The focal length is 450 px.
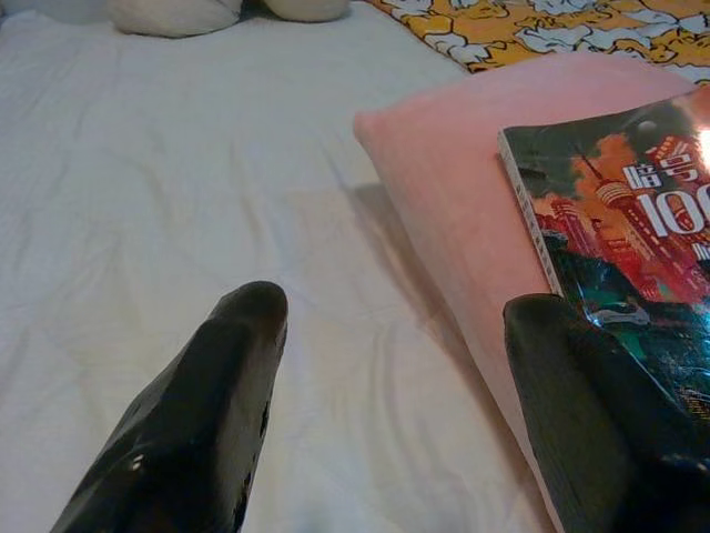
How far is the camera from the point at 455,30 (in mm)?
861

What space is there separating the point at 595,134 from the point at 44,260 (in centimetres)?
41.9

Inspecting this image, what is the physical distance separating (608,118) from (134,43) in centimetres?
87.2

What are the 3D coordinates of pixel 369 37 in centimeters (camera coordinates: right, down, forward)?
(2.3, -45.0, 87.1)

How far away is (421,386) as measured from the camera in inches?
11.40

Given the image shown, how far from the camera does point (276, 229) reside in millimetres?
414

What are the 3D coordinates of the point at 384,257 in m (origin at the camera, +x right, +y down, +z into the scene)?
(0.022, -0.011, 0.386)

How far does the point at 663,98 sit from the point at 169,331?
1.188 ft

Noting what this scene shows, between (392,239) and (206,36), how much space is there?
2.331ft

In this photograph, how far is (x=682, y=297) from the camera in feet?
0.652

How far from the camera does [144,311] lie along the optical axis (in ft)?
1.102

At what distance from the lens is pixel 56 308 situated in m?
0.336

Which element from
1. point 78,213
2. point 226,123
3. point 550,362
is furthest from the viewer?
point 226,123

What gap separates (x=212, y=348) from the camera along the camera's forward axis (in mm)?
71

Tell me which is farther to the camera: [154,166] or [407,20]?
[407,20]

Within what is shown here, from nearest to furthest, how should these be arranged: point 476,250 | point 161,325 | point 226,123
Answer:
point 476,250 < point 161,325 < point 226,123

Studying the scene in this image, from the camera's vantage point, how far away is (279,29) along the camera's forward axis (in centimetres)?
90.5

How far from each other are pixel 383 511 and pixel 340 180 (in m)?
0.329

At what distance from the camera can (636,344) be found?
0.189m

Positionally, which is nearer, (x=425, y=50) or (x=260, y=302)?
(x=260, y=302)

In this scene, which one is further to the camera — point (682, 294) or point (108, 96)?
point (108, 96)

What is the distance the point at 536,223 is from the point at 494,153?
0.231 feet

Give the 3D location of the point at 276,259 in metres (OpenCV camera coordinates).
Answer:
(-0.068, -0.009, 0.383)
